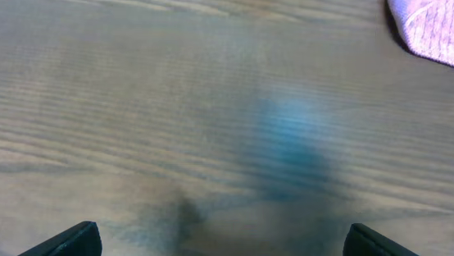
Along the approach vector, what's the offset from the TCP to the lilac cloth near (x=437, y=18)? [centimeters]
To be level with the lilac cloth, the gripper must still advance 22.0 centimeters.
camera view, up or down, to get the fingers pointed at the lilac cloth
From the wrist cam's viewpoint, getting the tool on the lilac cloth means going up.
The lilac cloth: left or right of the hand?
The lilac cloth is positioned to the gripper's right.
